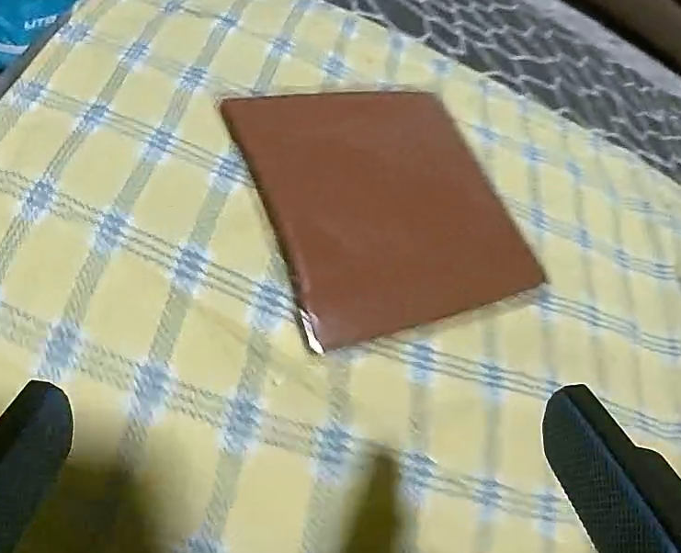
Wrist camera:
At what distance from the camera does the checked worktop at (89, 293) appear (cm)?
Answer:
around 16.3 cm
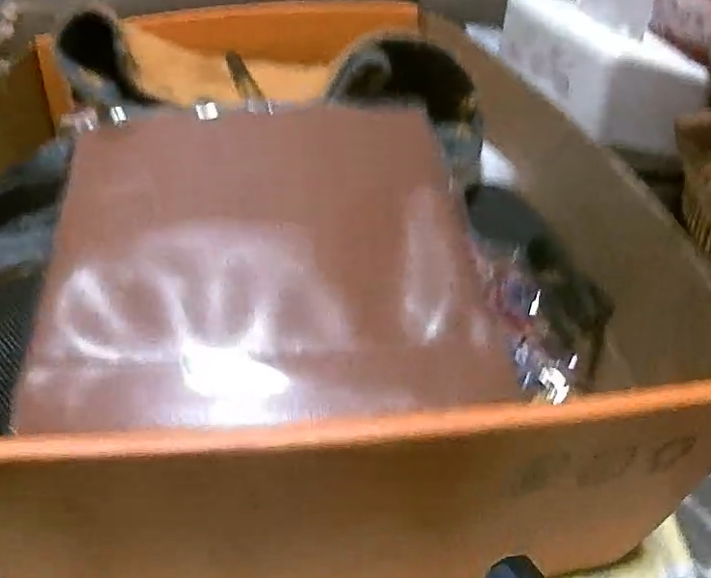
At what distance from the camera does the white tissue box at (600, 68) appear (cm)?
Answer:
around 36.3 cm
